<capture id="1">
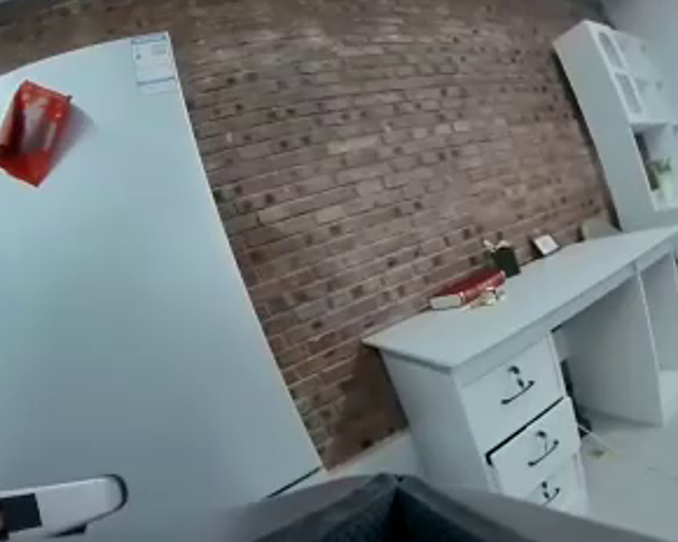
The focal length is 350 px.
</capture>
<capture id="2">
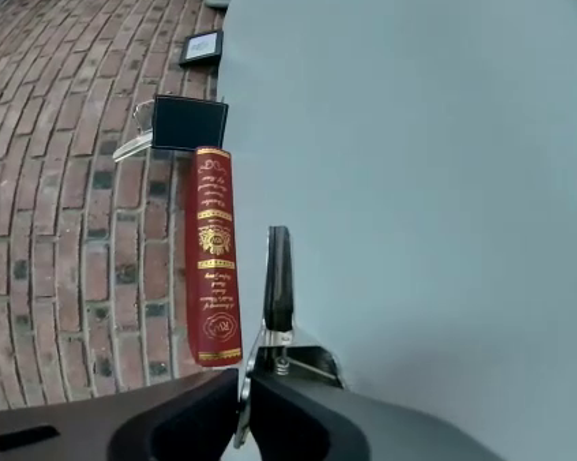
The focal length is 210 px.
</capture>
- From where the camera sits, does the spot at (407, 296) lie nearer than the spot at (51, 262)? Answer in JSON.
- {"estimate": true}
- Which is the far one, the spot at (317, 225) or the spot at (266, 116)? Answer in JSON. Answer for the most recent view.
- {"estimate": "spot at (266, 116)"}
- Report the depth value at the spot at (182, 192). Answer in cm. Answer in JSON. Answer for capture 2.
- {"estimate_cm": 39.0}
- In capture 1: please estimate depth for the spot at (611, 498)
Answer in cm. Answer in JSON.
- {"estimate_cm": 78.8}
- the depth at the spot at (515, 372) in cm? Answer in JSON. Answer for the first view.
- {"estimate_cm": 75.9}
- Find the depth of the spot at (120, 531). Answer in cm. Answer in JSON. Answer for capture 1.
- {"estimate_cm": 44.5}
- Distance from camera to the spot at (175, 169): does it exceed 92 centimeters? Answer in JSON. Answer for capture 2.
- {"estimate": false}
